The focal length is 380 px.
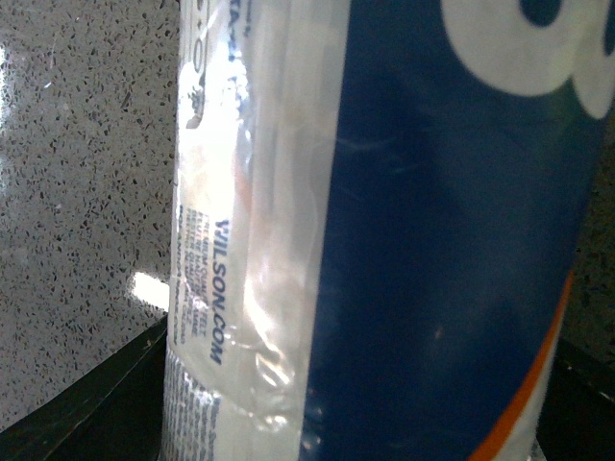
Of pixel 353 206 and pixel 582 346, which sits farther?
pixel 582 346

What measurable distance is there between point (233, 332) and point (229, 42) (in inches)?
1.91

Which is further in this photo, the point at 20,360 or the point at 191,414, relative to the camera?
the point at 20,360

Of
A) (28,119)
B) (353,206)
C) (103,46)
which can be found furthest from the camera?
(28,119)

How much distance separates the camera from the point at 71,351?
0.555 feet

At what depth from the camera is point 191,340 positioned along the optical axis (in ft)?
0.226

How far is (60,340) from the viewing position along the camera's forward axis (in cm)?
17.2

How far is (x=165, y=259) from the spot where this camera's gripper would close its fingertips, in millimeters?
74

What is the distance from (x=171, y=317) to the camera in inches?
2.93

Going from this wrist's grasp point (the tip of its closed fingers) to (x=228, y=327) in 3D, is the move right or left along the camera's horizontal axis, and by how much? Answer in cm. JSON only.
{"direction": "left", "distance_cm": 2.1}

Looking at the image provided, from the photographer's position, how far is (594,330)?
3.70 inches

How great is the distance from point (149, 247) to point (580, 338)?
0.138 metres

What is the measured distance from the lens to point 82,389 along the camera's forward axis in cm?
6.8

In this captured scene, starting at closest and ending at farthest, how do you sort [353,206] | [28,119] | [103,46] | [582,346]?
[353,206]
[582,346]
[103,46]
[28,119]

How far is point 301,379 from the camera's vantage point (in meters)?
0.062

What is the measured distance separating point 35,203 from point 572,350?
0.202 meters

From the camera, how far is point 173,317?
73 millimetres

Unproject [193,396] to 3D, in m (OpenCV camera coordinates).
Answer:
(-0.021, 0.029, 0.069)

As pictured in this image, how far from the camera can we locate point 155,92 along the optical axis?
0.443 feet

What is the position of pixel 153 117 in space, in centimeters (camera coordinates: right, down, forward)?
(-5.5, -4.2, 13.6)

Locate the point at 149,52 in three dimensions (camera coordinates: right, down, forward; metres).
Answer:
(-0.056, -0.065, 0.135)

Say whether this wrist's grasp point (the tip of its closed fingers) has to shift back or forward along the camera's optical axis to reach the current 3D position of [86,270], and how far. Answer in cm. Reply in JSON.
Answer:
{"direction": "forward", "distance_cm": 5.9}

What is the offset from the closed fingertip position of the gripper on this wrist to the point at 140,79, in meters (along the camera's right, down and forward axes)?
(-0.068, -0.079, 0.037)

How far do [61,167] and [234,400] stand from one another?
14.3 centimetres

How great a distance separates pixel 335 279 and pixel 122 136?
12.0 cm

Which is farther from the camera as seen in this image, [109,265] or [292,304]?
[109,265]

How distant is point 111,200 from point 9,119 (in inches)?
2.90
